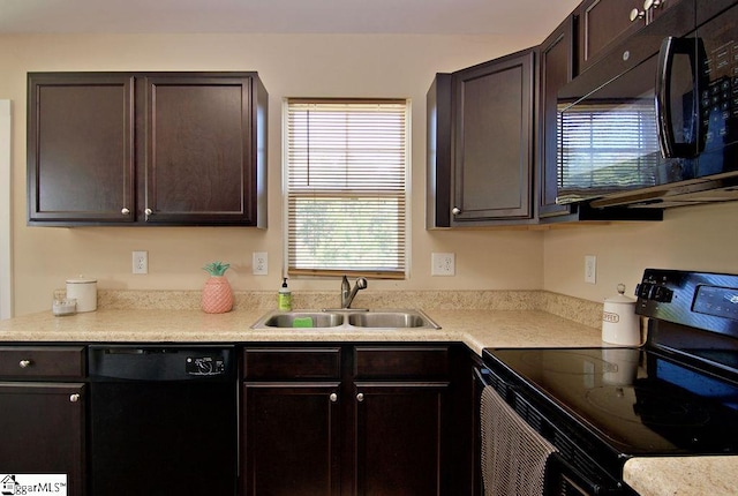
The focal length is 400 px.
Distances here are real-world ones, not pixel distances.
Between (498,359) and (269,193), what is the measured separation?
1508 mm

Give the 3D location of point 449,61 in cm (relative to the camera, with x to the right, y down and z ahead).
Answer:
(45, -105, 223)

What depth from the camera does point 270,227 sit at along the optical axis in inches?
87.0

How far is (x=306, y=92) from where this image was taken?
2211mm

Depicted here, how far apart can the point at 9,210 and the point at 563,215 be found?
2.79 m

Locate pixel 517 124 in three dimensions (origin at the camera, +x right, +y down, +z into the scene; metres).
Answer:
(0.63, -0.53, 1.68)

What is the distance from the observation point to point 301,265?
2.24 m

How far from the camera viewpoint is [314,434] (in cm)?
160

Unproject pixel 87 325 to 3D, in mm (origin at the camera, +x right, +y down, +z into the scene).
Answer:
(-1225, 338, 1717)

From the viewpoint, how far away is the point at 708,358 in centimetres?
114

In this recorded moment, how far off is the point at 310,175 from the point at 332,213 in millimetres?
248

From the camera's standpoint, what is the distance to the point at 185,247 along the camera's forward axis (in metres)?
2.20

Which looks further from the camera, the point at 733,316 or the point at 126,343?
the point at 126,343

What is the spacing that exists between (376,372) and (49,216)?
1.72 metres

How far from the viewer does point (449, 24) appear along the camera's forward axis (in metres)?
2.12

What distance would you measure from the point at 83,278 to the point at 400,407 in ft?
5.85

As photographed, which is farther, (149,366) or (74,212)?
(74,212)

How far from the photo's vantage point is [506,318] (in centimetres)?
194

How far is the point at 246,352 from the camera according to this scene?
1.61 m

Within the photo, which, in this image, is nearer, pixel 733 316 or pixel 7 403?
pixel 733 316

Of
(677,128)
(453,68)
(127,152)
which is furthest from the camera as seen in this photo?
(453,68)

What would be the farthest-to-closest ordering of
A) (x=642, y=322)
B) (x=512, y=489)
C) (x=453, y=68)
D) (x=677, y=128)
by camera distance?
(x=453, y=68) > (x=642, y=322) > (x=512, y=489) > (x=677, y=128)

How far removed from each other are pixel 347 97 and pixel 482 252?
116 cm
